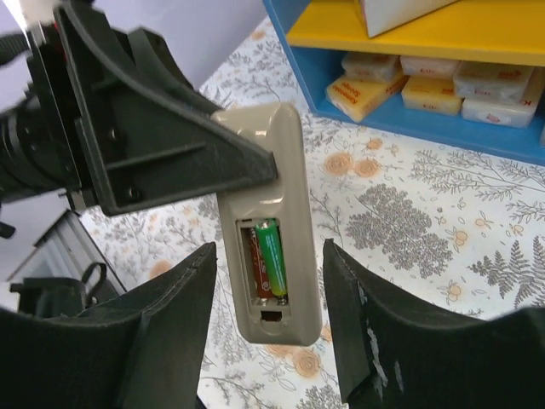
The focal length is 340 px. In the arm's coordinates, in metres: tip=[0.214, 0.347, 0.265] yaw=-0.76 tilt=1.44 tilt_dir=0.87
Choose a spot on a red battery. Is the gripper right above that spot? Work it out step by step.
Red battery: at (255, 265)
Spot straight below the gripper: (291, 271)
Offset right in the picture ≈ -0.020 m
Offset up in the picture ≈ 0.005 m
Picture right, in the arm's axes = (cos(yaw), sin(yaw)) = (cos(-0.76), sin(-0.76)) = (0.725, -0.689)
Picture up, in the arm's axes = (-sin(yaw), cos(yaw)) = (0.689, 0.725)
Move = offset right × picture right + offset up × picture up = -0.020 × (0.725, -0.689) + 0.005 × (0.689, 0.725) = (-0.011, 0.017) m
New position = tip + move = (0.214, 0.347) + (-0.011, 0.017) = (0.203, 0.364) m
Length of the move = √((-0.011)² + 0.017²) = 0.02025 m
Lined up (within 0.02 m)? 0.02025 ≥ 0.02, so no
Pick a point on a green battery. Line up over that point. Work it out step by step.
Green battery: at (271, 256)
Spot straight below the gripper: (291, 271)
Offset right in the picture ≈ -0.008 m
Offset up in the picture ≈ 0.007 m
Picture right, in the arm's axes = (cos(yaw), sin(yaw)) = (cos(-0.76), sin(-0.76)) = (0.725, -0.689)
Picture up, in the arm's axes = (-sin(yaw), cos(yaw)) = (0.689, 0.725)
Move = offset right × picture right + offset up × picture up = -0.008 × (0.725, -0.689) + 0.007 × (0.689, 0.725) = (-0.001, 0.011) m
New position = tip + move = (0.214, 0.347) + (-0.001, 0.011) = (0.213, 0.358) m
Length of the move = √((-0.001)² + 0.011²) = 0.011 m
Already lined up (within 0.02 m)? 0.011 < 0.02, so yes
